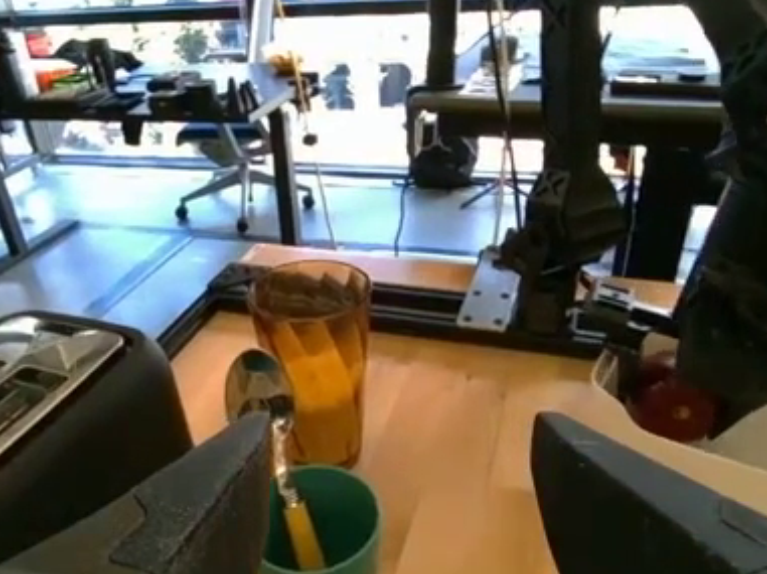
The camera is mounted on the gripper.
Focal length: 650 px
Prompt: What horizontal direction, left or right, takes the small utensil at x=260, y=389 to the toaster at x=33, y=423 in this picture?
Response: left

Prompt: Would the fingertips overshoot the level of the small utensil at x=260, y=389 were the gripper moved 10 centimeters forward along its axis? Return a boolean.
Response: false

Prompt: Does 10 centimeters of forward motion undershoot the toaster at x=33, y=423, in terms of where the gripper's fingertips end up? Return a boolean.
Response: true

